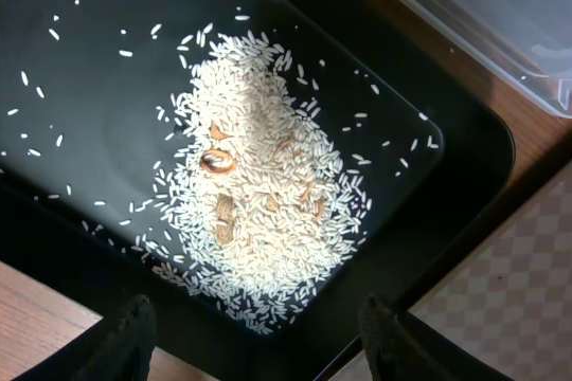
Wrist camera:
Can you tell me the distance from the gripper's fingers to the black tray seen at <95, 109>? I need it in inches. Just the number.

5.5

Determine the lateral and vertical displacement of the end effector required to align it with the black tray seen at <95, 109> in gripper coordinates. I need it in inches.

3.2 left, 1.3 up

